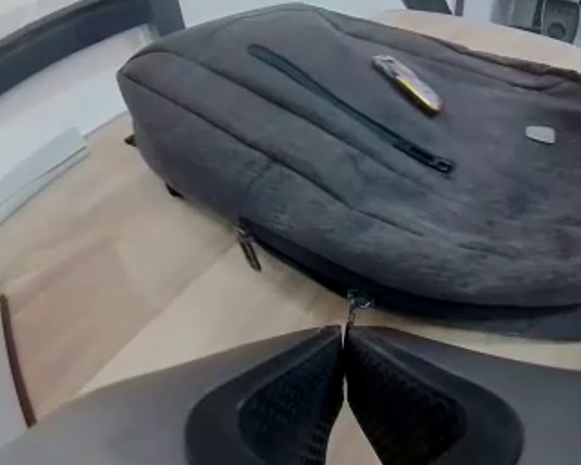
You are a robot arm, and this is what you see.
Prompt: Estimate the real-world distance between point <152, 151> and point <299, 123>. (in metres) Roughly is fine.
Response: 0.10

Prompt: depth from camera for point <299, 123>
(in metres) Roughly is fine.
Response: 0.16

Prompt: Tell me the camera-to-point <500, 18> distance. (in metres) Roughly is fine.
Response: 1.64

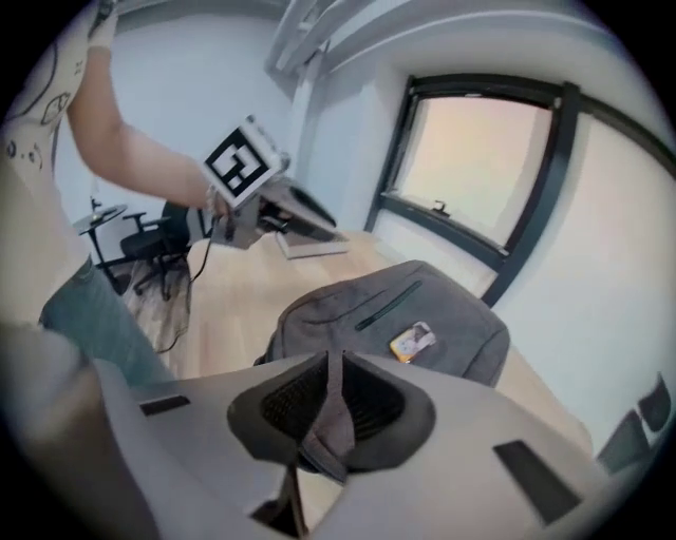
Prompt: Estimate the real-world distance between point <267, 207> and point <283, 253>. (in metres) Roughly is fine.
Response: 0.31

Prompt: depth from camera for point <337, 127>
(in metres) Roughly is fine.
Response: 0.88

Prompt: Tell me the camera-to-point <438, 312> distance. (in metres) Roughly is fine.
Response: 0.26

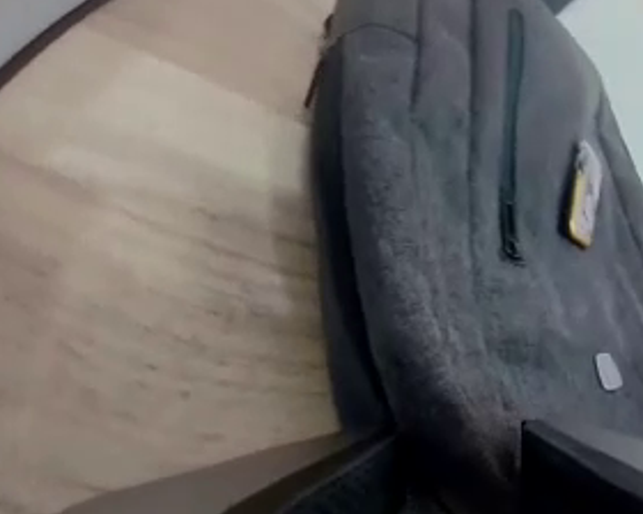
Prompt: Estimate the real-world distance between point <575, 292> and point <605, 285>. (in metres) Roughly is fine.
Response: 0.03

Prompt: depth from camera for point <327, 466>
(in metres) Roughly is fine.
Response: 0.07

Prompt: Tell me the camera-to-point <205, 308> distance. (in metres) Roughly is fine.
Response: 0.12

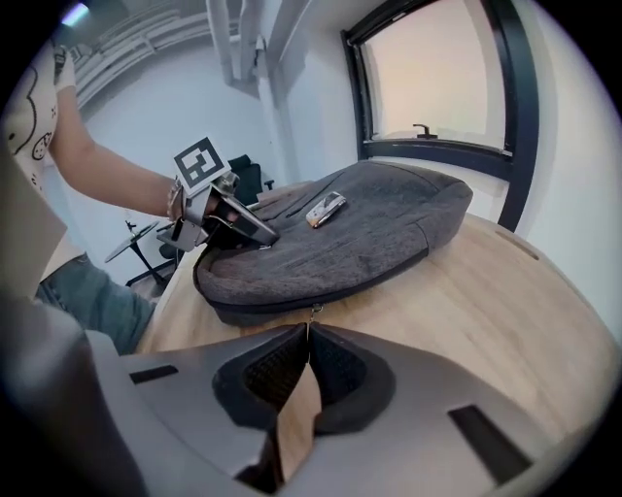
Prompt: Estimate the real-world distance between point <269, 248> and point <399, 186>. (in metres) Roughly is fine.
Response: 0.22

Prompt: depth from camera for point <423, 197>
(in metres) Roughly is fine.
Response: 0.17

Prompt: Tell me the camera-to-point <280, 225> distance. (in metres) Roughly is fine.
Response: 0.26

